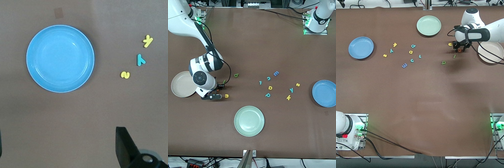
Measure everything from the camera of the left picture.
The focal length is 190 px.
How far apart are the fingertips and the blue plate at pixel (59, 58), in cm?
Approximately 42.0 centimetres.
